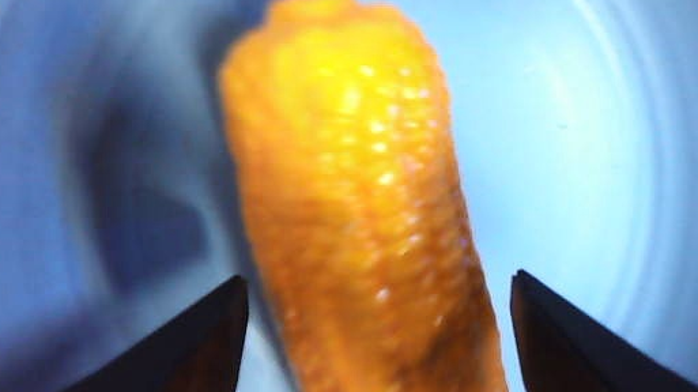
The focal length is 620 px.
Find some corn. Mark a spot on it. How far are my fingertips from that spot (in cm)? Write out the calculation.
Where the fingertips would meet: pixel (386, 290), depth ≈ 12.3 cm
Corn: pixel (359, 251), depth ≈ 12.8 cm
Ahead = object depth - fingertip depth = 12.8 - 12.3 = 0.5 cm
Right of the fingertips ≈ -0.6 cm
Down from the fingertips ≈ -0.7 cm
Straight-line distance = √(ahead² + right² + down²) = √(0.5² + (-0.6)² + (-0.7)²) = 1.0 cm
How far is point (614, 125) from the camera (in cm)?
21.4
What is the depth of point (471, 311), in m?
0.14
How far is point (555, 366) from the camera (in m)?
0.10
